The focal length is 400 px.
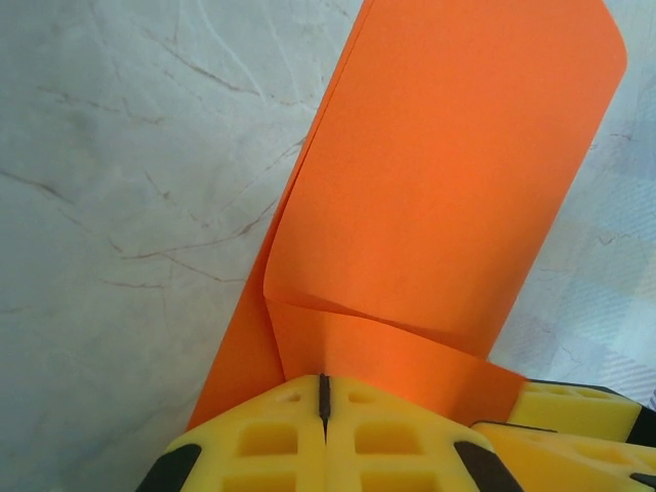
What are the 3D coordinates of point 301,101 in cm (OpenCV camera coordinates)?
(-0.3, -2.5, 6.9)

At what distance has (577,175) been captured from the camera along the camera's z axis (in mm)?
151

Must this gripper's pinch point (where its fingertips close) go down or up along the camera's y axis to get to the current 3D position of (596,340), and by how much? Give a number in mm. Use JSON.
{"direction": "down", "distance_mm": 23}

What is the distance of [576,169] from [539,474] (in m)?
0.107

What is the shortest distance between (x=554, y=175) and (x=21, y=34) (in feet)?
0.477

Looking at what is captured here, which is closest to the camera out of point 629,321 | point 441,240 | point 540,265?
point 441,240

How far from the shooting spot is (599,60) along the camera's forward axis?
13.2 centimetres

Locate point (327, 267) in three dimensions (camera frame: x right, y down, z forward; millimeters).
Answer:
(1, 4, 83)

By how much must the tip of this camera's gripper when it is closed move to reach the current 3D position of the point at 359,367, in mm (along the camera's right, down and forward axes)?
(8, -6, 6)

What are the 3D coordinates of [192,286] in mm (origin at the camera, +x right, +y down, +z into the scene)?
(-22, 7, 67)

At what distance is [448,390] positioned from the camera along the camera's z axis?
0.132 metres

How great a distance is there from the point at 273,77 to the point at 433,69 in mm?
39

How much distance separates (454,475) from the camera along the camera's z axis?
0.055 meters

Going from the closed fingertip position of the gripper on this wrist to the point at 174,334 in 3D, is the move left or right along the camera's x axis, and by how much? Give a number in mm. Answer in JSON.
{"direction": "left", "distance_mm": 26}

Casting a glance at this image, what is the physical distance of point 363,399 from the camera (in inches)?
3.07

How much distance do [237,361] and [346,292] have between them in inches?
1.08

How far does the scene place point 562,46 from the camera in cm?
11.5

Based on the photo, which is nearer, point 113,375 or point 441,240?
point 113,375

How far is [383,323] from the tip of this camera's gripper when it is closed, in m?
0.023

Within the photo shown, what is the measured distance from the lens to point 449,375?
130mm

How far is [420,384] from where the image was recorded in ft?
0.398

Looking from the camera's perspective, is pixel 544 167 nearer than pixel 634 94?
Yes

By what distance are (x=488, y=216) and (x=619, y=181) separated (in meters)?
0.112

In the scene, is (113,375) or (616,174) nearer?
(113,375)

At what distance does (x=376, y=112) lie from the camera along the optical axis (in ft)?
0.259

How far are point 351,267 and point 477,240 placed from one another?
4.9cm

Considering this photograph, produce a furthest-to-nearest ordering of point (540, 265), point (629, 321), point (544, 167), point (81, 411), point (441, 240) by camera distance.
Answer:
point (629, 321)
point (540, 265)
point (544, 167)
point (441, 240)
point (81, 411)
